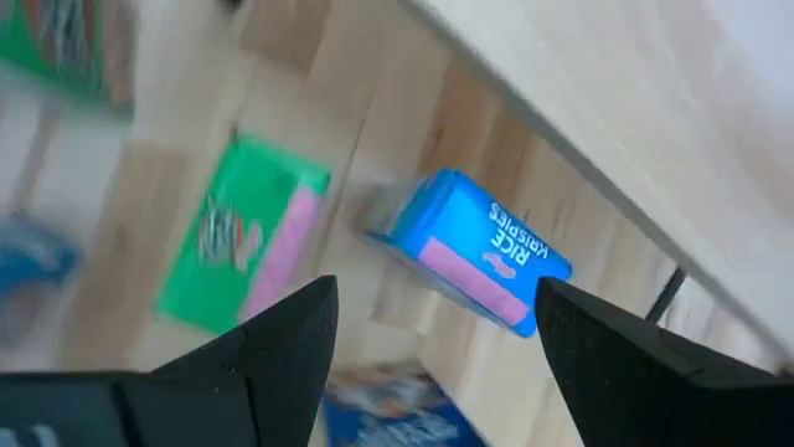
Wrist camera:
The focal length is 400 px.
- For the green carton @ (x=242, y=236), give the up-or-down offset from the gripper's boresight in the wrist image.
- You need 0.003 m up.
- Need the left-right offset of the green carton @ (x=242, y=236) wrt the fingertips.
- 0.065 m to the left, roughly.
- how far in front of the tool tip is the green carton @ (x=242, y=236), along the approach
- Roughly 0.032 m ahead of the tips.
